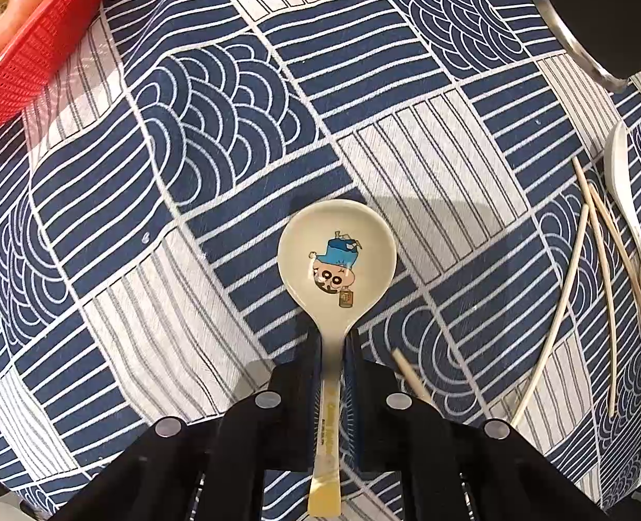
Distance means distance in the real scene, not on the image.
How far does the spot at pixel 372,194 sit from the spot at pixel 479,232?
5.0 cm
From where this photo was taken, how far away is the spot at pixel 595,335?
13.2 cm
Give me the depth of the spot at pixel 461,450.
6.5 cm
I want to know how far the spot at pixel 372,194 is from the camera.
12.2 cm
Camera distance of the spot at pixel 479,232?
12.6 cm
